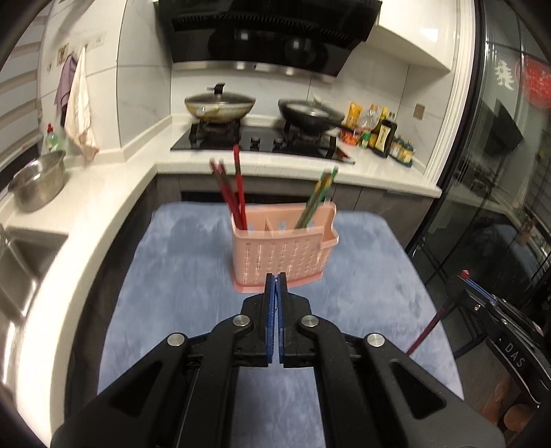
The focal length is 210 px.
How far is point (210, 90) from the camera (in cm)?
97.1
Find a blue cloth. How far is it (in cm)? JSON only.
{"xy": [176, 286], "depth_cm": 36.1}
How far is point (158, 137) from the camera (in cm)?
82.4
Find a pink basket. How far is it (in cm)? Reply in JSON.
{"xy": [270, 246], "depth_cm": 31.7}
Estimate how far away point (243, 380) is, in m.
0.254
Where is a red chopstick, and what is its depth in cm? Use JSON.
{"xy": [240, 177], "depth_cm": 29.2}
